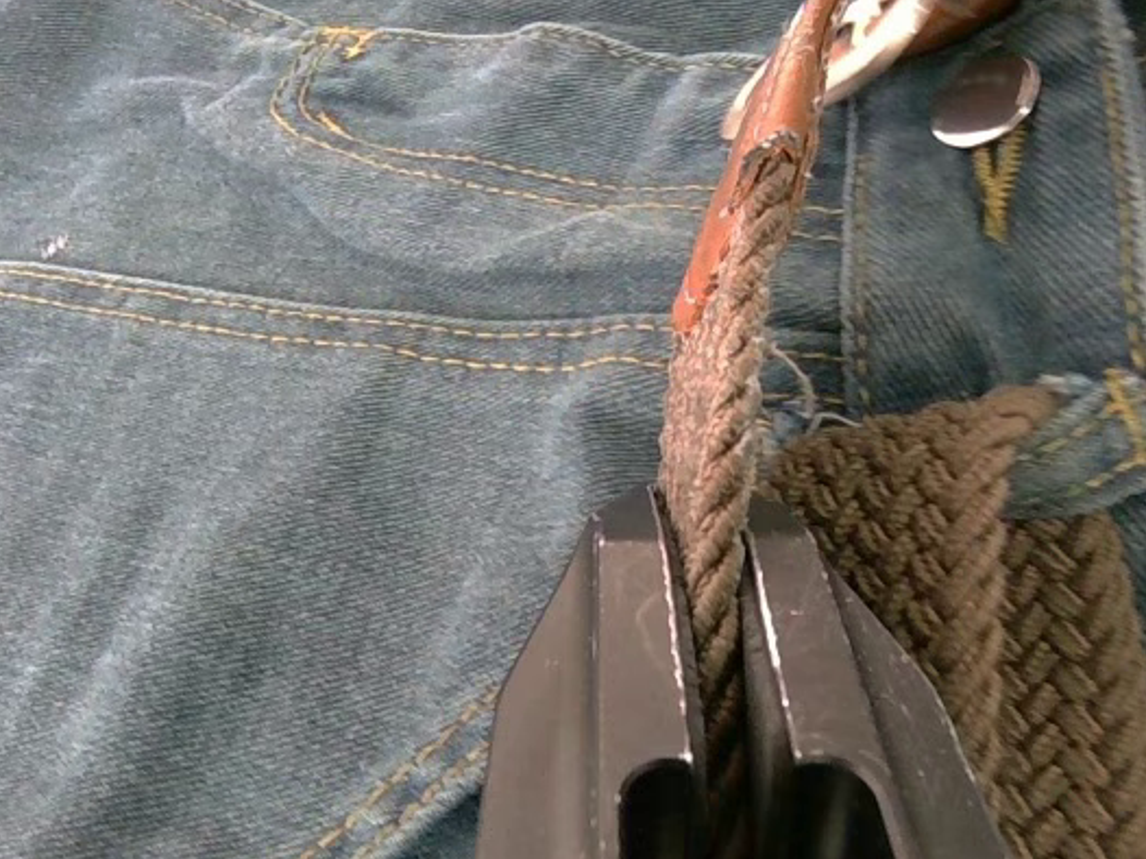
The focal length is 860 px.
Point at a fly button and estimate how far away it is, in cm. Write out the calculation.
Pixel: (985, 99)
Edge pixels: (945, 142), (1029, 59)
Span in the image = √((1029 - 945)² + (142 - 59)²) = 118 px
Real span ≈ 1.8 cm
Depth = focal length × real span / span in the image = 860 × 1.8 / 118 = 13.1 cm
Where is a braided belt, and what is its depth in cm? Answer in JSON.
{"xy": [713, 410], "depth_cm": 7.9}
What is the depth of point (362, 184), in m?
0.153
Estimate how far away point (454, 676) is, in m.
0.102
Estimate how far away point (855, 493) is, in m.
0.091
